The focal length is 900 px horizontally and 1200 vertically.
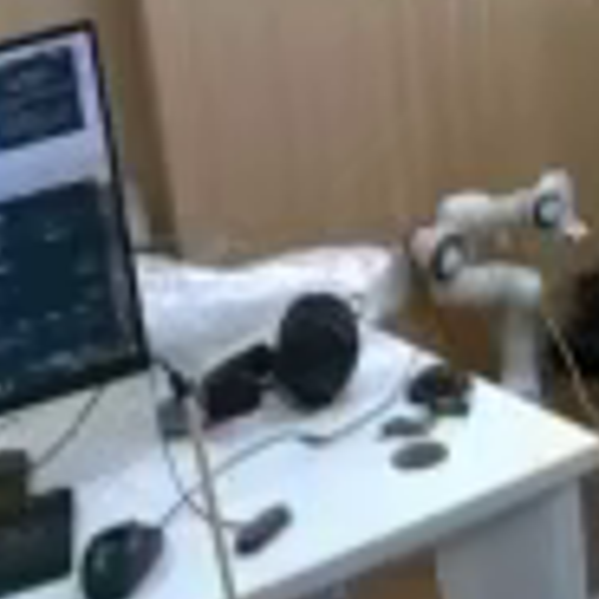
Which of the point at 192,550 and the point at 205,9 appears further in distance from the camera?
the point at 205,9

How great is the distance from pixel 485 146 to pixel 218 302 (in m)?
1.971

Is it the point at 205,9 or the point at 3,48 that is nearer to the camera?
the point at 3,48

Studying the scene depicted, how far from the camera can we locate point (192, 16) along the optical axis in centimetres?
249.8

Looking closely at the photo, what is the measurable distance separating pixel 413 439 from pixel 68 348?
398 millimetres

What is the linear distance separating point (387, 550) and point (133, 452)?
1.286ft

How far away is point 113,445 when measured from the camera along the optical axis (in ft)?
3.607

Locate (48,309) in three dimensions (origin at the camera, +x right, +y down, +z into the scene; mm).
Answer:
(-290, 9, 1011)

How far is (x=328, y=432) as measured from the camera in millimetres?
1003

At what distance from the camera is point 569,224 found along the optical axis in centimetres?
279.5

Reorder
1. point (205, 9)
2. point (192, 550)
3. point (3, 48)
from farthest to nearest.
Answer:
point (205, 9), point (3, 48), point (192, 550)

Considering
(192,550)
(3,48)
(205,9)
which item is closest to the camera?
(192,550)

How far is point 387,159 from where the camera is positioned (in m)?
2.745

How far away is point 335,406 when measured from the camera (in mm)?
1072

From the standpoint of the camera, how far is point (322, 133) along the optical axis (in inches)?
104.76

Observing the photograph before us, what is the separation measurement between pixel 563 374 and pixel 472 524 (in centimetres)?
238.0

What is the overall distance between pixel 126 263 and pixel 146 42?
1575 mm

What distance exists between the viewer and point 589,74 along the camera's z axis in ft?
10.041

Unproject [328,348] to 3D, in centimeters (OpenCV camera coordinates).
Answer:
(3.3, 4.4, 107.7)

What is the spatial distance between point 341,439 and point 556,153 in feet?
7.404

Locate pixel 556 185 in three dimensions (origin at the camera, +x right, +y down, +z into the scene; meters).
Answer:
(0.784, -0.263, 2.802)

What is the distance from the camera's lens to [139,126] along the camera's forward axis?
2.606 meters
